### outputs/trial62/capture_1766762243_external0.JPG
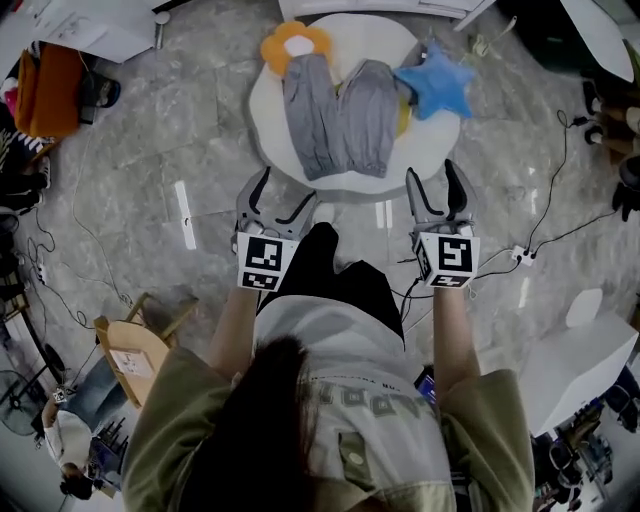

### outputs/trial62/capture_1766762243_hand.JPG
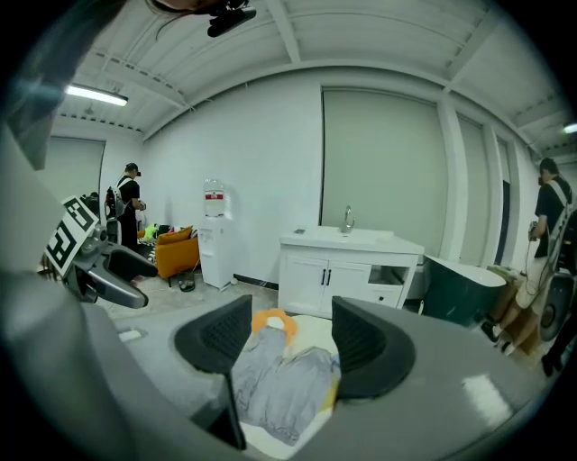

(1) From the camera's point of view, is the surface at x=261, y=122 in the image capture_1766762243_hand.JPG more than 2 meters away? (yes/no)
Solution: no
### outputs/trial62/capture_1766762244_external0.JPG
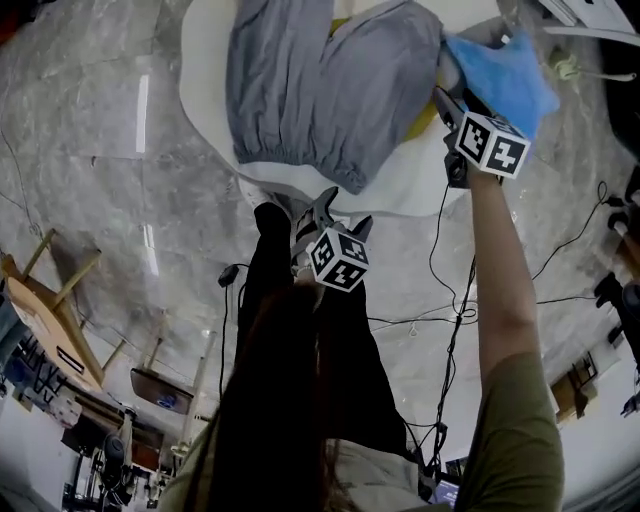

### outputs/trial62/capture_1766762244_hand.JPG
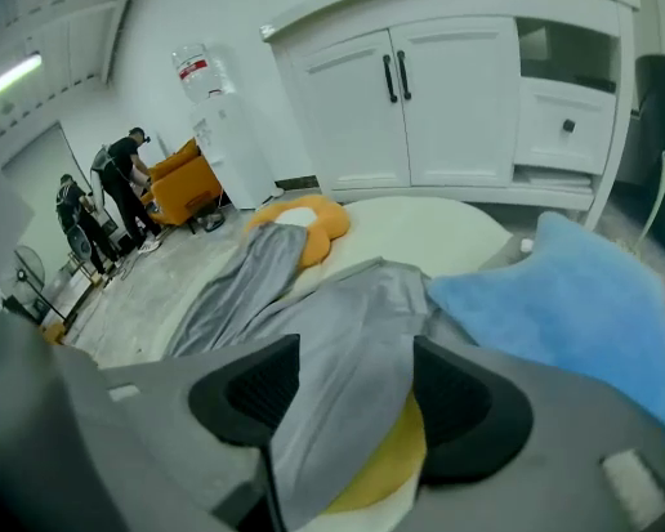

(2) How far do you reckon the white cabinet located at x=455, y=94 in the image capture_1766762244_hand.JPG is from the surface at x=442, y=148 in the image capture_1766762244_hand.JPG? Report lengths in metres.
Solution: My estimate is 0.15 meters.
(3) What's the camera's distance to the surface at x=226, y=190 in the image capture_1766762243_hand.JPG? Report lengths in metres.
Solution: It's about 1.58 meters away.
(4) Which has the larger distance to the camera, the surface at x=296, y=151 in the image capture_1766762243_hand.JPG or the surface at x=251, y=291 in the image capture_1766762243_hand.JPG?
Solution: My answer is the surface at x=251, y=291 in the image capture_1766762243_hand.JPG.
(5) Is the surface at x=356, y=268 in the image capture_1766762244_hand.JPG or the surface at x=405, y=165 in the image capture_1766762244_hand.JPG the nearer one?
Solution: The surface at x=356, y=268 in the image capture_1766762244_hand.JPG is nearer the lens.
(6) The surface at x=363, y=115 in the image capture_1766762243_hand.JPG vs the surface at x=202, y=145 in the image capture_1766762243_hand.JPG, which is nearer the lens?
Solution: The surface at x=363, y=115 in the image capture_1766762243_hand.JPG is in front.
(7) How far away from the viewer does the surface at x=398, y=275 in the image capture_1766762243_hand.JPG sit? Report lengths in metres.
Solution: The camera is 0.86 meters from the surface at x=398, y=275 in the image capture_1766762243_hand.JPG.
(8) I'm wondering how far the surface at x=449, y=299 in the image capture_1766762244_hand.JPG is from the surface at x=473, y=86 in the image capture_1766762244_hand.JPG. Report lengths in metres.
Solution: It's about 0.49 meters.
